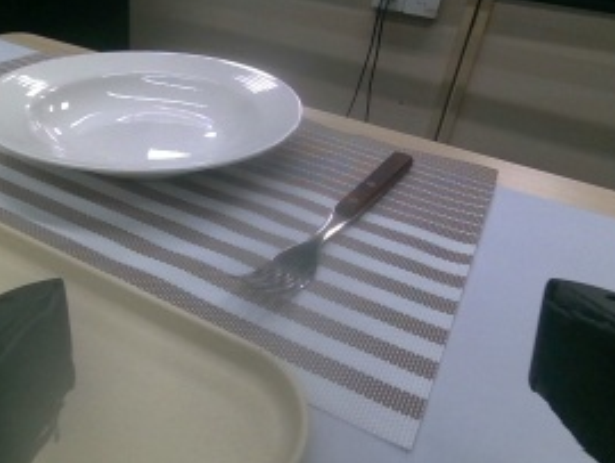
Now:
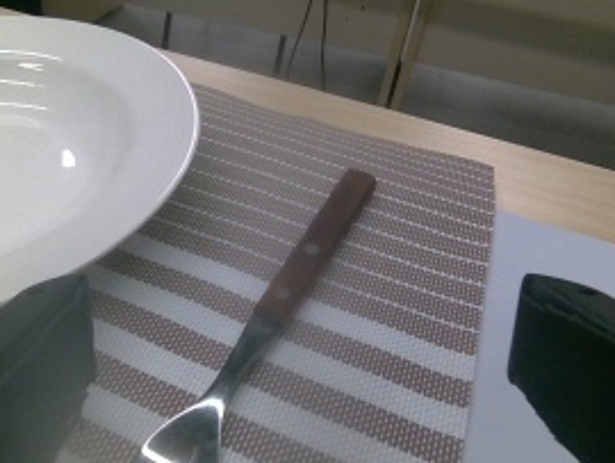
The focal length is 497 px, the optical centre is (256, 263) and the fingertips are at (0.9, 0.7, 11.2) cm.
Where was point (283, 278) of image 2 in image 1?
[354, 194]
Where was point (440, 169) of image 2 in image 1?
[458, 166]
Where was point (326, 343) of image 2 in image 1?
[380, 231]
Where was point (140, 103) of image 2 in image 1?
[261, 104]
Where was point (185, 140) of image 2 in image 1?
[291, 123]
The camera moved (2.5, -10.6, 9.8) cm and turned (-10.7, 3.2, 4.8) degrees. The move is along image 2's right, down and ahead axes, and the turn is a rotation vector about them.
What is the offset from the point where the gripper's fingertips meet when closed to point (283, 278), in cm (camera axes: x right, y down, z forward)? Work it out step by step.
In image 1: (354, 194)
Lens distortion: small
Without the rotation = (354, 194) rotated by (10.7, -3.2, -4.8) degrees = (319, 90)
Parallax in y = 90 − 278 = -188 px
Pixels from centre = 90 − 263 = -173 px
Depth = (focal length × move down − pixels from centre × move ahead) ÷ parallax = (497 × (-10.6) − (-173) × 9.8) ÷ (-188) = (-5268.2 − (-1695.4)) ÷ (-188) = -3572.8 ÷ (-188) = 19.0 cm
Right of the camera = (x − centre x) × depth ÷ focal length = (283 − 256) × 19.0 ÷ 497 = 1.0 cm
Down from the camera = (y − centre y) × depth ÷ focal length = (278 − 263) × 19.0 ÷ 497 = 0.6 cm
From the fingertips = (right, down, depth) − fingertips = (1.0, 0.6, 19.0) − (0.9, 0.7, 11.2) = (0.1, -0.1, 7.8) cm
Between the fingers? no
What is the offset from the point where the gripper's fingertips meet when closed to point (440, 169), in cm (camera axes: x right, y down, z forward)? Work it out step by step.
In image 1: (458, 166)
Lens distortion: small
Without the rotation = (458, 166) rotated by (10.7, -3.2, -4.8) degrees = (424, 52)
Parallax in y = 52 − 169 = -117 px
Pixels from centre = 52 − 263 = -211 px
Depth = (focal length × move down − pixels from centre × move ahead) ÷ parallax = (497 × (-10.6) − (-211) × 9.8) ÷ (-117) = (-5268.2 − (-2067.8)) ÷ (-117) = -3200.4 ÷ (-117) = 27.4 cm
Right of the camera = (x − centre x) × depth ÷ focal length = (440 − 256) × 27.4 ÷ 497 = 10.1 cm
Down from the camera = (y − centre y) × depth ÷ focal length = (169 − 263) × 27.4 ÷ 497 = -5.2 cm
From the fingertips = (right, down, depth) − fingertips = (10.1, -5.2, 27.4) − (0.9, 0.7, 11.2) = (9.2, -5.9, 16.2) cm
Between the fingers? no
